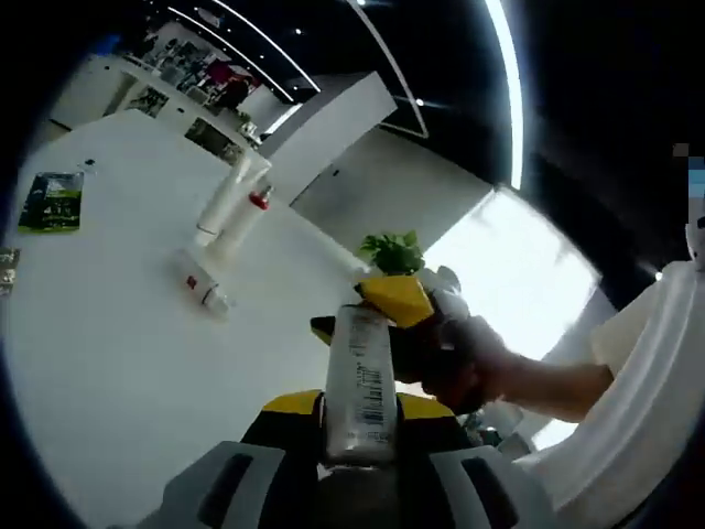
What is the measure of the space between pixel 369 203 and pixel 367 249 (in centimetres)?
205.6

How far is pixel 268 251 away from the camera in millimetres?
566

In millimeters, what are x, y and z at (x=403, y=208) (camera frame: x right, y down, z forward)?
(539, -1003, 2800)

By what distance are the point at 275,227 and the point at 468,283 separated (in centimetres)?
213.5

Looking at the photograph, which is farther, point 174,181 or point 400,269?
point 400,269

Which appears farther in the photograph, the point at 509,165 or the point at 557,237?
the point at 509,165

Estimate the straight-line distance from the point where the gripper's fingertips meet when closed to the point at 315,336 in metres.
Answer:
0.35

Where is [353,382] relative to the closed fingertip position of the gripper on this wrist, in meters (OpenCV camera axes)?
(-0.001, -0.010, -0.030)

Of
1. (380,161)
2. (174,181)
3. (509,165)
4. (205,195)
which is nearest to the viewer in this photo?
(174,181)

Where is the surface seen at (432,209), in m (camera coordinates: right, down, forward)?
(0.873, -0.957, 2.653)

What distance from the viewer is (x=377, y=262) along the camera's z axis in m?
1.14

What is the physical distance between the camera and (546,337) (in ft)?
5.98

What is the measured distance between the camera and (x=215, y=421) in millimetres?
166

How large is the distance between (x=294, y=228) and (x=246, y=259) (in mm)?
544

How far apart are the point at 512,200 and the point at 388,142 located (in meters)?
2.08

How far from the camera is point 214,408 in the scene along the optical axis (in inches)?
6.93

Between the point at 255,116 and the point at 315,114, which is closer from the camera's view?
the point at 315,114

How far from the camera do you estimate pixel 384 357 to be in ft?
0.36

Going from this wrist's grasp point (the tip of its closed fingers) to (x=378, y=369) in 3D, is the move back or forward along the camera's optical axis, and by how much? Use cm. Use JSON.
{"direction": "back", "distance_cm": 2.2}

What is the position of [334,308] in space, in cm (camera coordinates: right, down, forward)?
(-7.7, 5.7, 66.0)

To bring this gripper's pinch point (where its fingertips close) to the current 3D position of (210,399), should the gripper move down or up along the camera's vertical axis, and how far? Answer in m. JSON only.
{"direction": "down", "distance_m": 0.063}

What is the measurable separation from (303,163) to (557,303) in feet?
10.94

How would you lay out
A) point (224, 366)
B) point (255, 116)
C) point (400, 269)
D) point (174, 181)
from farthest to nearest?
point (255, 116), point (400, 269), point (174, 181), point (224, 366)

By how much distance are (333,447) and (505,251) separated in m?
2.72

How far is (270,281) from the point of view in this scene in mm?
471

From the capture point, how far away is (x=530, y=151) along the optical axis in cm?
163.1

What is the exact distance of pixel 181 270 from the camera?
26.2cm
